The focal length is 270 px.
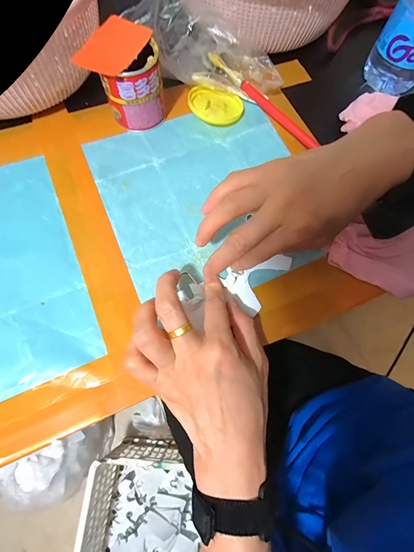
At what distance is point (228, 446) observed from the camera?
0.638 feet

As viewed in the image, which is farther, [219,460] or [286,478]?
[286,478]

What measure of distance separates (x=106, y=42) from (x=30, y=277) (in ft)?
0.81

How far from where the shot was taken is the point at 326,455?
1.078 feet

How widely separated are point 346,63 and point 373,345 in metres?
0.91

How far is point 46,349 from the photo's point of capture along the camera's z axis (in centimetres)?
24.2

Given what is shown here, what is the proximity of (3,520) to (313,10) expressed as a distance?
1.33 m

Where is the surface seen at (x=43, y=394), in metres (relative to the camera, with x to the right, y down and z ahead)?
(-0.138, 0.100, 0.231)

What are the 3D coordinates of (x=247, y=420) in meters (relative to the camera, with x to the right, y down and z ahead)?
(0.029, 0.105, 0.198)

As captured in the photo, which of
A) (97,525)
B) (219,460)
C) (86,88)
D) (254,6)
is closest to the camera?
(219,460)

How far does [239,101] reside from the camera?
34.3 cm

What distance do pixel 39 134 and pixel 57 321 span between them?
23.1 centimetres

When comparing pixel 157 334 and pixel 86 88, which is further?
pixel 86 88

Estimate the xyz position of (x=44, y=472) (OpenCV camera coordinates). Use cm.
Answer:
(-39.7, 48.0, 66.7)

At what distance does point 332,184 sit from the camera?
8.10 inches

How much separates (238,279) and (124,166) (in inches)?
7.27

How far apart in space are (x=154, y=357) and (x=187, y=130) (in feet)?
0.90

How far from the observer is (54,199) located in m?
0.29

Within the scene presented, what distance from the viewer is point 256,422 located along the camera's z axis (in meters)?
0.20

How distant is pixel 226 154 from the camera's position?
1.060ft

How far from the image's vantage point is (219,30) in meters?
0.33

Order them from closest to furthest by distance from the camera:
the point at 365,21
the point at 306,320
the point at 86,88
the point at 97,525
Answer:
the point at 306,320, the point at 86,88, the point at 365,21, the point at 97,525

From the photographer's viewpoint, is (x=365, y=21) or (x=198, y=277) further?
(x=365, y=21)
